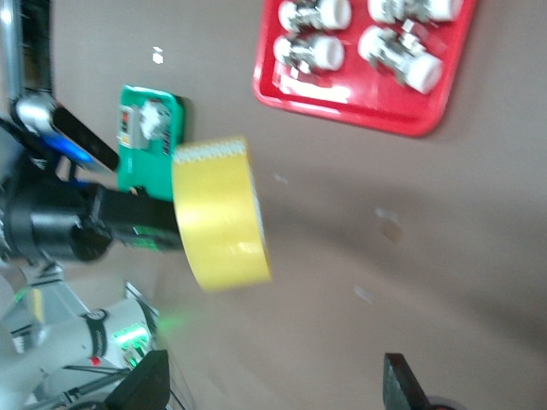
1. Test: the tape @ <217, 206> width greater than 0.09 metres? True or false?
false
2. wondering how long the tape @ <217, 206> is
0.109 metres
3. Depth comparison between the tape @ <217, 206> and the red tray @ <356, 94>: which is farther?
the red tray
